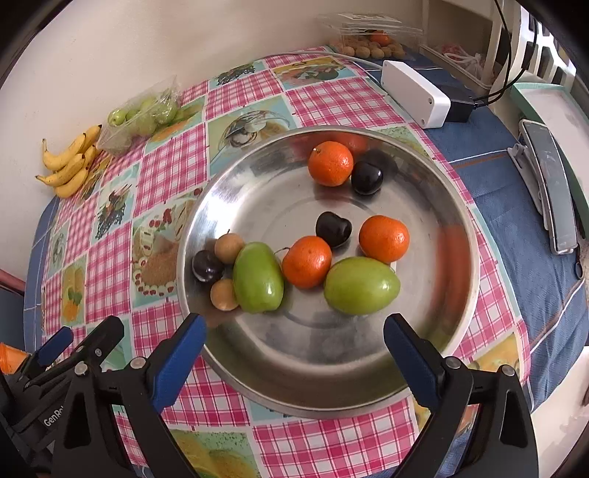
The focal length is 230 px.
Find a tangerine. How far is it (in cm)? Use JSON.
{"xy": [307, 261], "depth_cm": 14.6}
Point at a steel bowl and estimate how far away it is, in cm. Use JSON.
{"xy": [303, 359], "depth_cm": 15.6}
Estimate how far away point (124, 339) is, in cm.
18.9
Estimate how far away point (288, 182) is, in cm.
20.8
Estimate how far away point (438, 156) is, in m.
0.191
